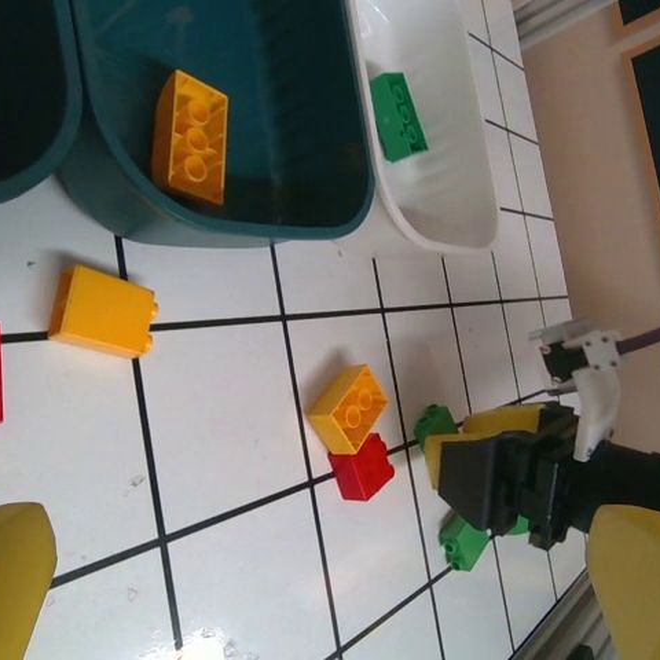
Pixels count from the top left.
The width across the yellow lego located at (102,312) works out to 4.0 centimetres.
Depth-wise, of the green brick located at (402,136) and the yellow lego located at (102,312), the nearer is the yellow lego.
